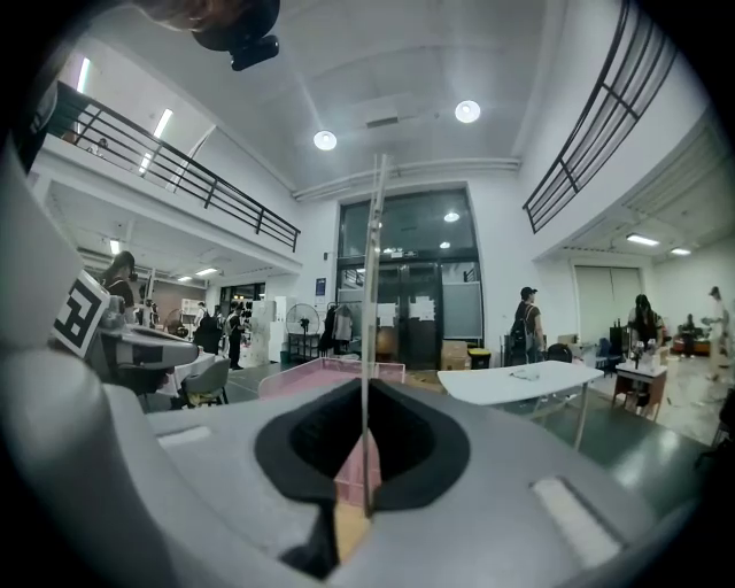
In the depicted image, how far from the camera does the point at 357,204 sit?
465.2cm

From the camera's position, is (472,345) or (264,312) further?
(264,312)

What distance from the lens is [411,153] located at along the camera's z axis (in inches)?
134.53

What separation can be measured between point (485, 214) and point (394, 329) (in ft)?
11.07

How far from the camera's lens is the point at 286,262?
4083 mm

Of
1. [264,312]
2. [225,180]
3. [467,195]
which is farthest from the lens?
[264,312]

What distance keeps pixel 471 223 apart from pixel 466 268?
114.9 centimetres

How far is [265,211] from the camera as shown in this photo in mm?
3507

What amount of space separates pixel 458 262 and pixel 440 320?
1.39m

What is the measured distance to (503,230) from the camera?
3.13 meters

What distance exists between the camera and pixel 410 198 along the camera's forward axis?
4195 mm

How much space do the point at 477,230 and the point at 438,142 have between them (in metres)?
2.22

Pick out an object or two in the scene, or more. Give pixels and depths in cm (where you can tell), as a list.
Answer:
- notebook (373,288)
- organizer (326,373): 58.3 cm

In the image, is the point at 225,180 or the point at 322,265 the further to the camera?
the point at 322,265

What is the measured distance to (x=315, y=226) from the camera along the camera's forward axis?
14.889 ft

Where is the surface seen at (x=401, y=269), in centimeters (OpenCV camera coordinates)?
(72.9, -56.2, 399.4)

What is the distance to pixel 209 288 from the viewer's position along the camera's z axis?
4998mm

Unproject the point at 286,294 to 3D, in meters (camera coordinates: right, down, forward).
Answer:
(-2.321, 0.039, 4.501)
